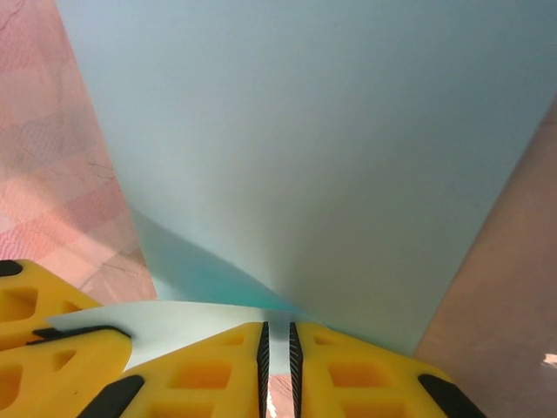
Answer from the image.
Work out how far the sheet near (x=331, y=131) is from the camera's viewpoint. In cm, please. 5.8 cm.
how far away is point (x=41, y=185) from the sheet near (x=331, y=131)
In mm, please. I get 171 mm.
